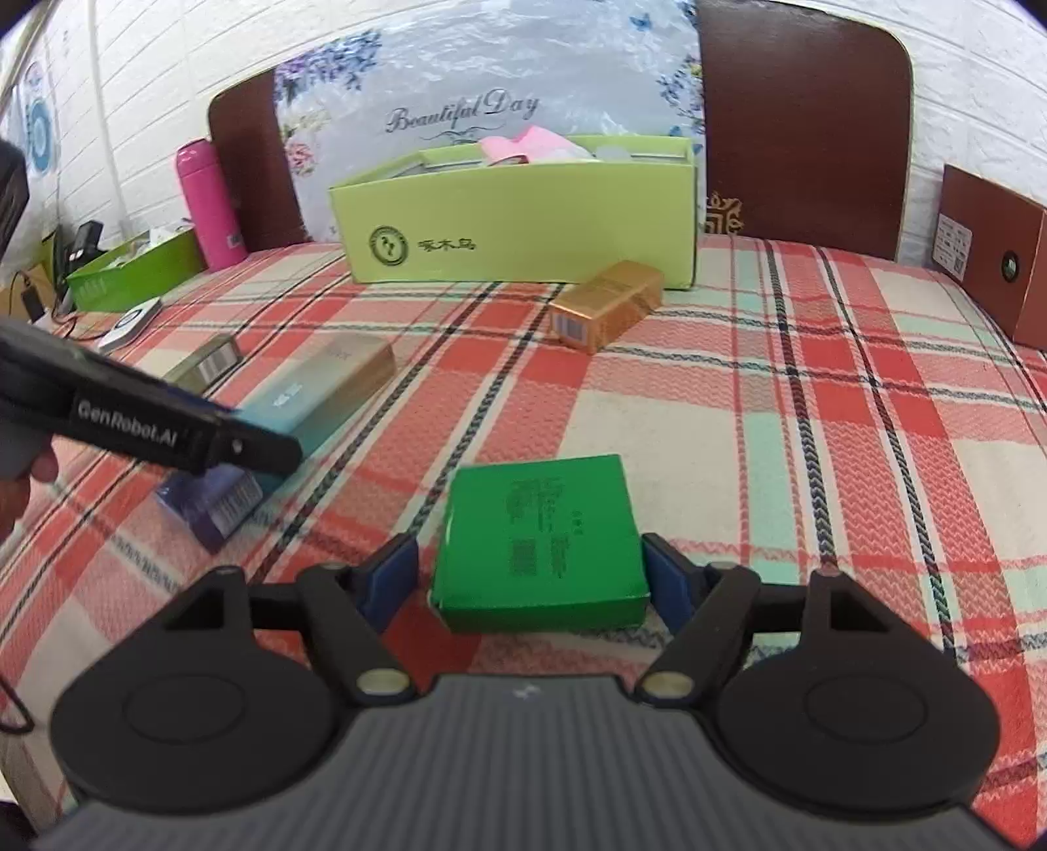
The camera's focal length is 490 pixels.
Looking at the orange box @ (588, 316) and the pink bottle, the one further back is the pink bottle.
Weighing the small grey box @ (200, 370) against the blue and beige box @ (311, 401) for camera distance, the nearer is the blue and beige box.
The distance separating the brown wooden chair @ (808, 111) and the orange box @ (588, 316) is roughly 32.4cm.
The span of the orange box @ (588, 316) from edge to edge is 3.8cm.
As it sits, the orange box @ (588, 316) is 2.4cm tall.
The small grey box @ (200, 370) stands 1.8cm high.
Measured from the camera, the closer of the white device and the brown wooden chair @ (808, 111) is the brown wooden chair.
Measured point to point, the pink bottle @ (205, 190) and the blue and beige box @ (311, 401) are 53.2cm apart.
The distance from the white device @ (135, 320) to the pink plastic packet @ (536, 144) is 46.0cm.
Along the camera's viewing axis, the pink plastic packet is 38.3cm out.
